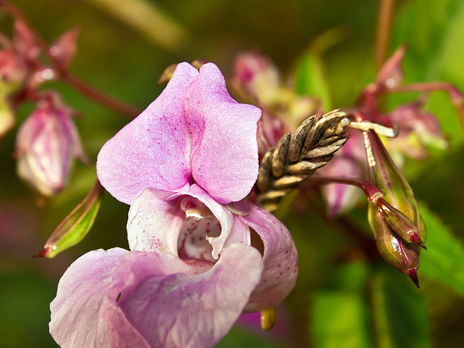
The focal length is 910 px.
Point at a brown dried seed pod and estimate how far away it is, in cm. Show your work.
Position in the image: (300, 156)
Endpoints: (257, 196), (344, 113)
Size in the image = √((344 − 257)² + (196 − 113)²) = 120 px
Real size ≈ 1.4 cm
Depth = focal length × real size / size in the image = 910 × 1.4 / 120 = 10.6 cm
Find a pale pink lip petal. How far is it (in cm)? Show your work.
Position in the image: (148, 310)
Endpoints: (51, 333), (258, 281)
Size in the image = √((258 − 51)² + (333 − 281)²) = 213 px
Real size ≈ 2.3 cm
Depth = focal length × real size / size in the image = 910 × 2.3 / 213 = 9.8 cm
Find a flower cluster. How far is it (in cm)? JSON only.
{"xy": [176, 237], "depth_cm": 11.1}
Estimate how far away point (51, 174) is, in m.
0.134
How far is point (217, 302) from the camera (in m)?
0.097
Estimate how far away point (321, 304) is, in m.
0.148
